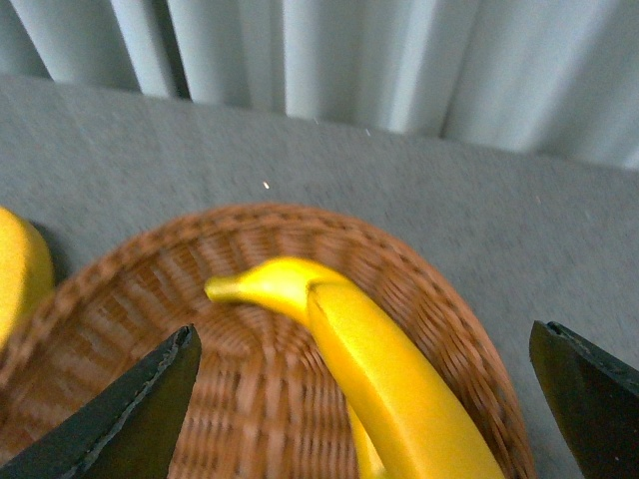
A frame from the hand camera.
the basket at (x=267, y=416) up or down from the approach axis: down
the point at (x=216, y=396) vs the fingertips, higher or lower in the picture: lower
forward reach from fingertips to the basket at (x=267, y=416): 7.2 cm
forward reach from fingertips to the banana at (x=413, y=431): 2.0 cm
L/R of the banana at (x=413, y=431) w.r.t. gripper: right
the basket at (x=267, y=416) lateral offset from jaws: left 3.9 cm
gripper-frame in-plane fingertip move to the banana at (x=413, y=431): right 2.8 cm and down 6.9 cm
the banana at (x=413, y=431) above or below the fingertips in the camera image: below
